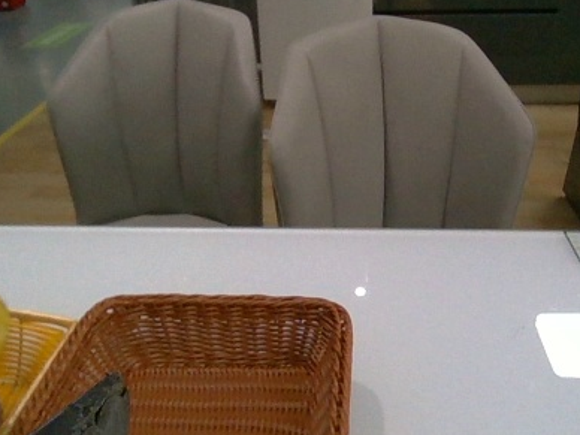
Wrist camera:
Q: Quick one: the spot at pixel column 340, row 414 or the spot at pixel column 63, row 147, which is farther out from the camera?
A: spot at pixel column 63, row 147
Q: The spot at pixel column 63, row 341 is how far from the camera? Report lengths in cm. Just the number.
A: 50.3
Q: Next, the distance between the spot at pixel column 63, row 341 and the spot at pixel column 468, row 290. Report lengths in cm. Just the number.
A: 44.1
Q: What depth would a depth sensor at the camera report for the spot at pixel column 361, row 398? Report lengths in cm. Just the number.
A: 52.4
Q: What distance is the spot at pixel column 516, row 190 from the camera at? Report lengths in cm. Just the number.
A: 103.5
Q: Camera-to-spot at pixel column 468, row 290 range? Report lengths in cm. Just the number.
A: 68.7
